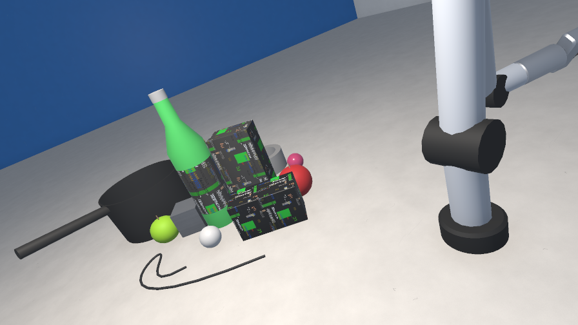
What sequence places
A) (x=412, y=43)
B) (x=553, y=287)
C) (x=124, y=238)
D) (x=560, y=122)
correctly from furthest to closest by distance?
(x=412, y=43)
(x=124, y=238)
(x=560, y=122)
(x=553, y=287)

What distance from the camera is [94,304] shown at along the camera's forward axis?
22.82 inches

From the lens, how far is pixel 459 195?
0.377m

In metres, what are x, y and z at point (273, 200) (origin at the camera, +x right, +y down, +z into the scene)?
(-0.027, 0.068, 0.558)

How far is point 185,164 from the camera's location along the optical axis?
1.958ft

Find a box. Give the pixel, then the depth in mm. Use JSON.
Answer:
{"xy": [267, 206], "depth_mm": 563}

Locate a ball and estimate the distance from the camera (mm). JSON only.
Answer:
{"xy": [210, 236], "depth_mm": 586}

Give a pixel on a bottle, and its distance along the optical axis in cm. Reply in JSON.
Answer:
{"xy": [193, 164], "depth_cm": 59.9}

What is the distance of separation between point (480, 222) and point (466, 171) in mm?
79

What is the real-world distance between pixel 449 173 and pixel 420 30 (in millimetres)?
1713

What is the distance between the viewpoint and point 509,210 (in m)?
0.437

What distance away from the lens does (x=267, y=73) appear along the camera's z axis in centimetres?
239.1

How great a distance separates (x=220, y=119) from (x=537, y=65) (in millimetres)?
1288

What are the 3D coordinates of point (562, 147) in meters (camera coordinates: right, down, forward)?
(0.454, -0.024, 0.512)

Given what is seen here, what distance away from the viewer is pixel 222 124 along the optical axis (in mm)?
1473

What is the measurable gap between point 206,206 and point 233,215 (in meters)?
0.101

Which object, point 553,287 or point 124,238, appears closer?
point 553,287

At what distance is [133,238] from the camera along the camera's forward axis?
72.5 centimetres

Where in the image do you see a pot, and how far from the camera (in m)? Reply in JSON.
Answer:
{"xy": [128, 211], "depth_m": 0.683}

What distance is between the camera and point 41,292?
2.250 ft
